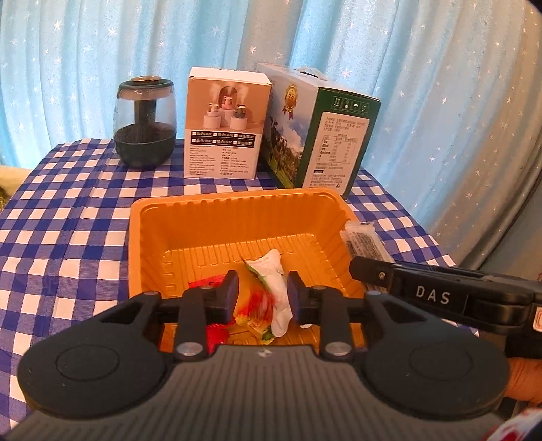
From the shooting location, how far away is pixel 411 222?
0.457 m

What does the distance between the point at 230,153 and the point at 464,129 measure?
84.4 centimetres

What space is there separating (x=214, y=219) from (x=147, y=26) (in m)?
0.604

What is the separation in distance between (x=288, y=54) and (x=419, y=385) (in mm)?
648

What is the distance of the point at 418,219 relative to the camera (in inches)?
36.56

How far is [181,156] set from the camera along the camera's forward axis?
1.644 ft

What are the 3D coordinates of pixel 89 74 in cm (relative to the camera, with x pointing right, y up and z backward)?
(-54.9, 44.1, -56.1)

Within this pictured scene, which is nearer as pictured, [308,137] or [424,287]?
[424,287]

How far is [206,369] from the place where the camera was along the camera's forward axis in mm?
52

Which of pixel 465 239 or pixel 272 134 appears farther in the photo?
pixel 465 239

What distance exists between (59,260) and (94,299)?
84 millimetres

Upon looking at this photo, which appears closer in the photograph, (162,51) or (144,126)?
(144,126)

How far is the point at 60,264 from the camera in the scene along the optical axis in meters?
0.244

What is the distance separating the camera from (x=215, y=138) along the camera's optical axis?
41.3 centimetres

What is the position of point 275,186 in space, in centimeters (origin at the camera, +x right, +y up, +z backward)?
(2.0, 5.4, -47.6)

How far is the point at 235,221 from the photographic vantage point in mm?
320

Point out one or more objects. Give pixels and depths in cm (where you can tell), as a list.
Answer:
- green-sided box (322, 136): 36.5 cm
- orange plastic tray (237, 207): 31.1 cm
- white carton (225, 126): 40.2 cm
- dark glass jar (146, 126)
- red packet (207, 282)

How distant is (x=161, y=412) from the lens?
0.120 feet
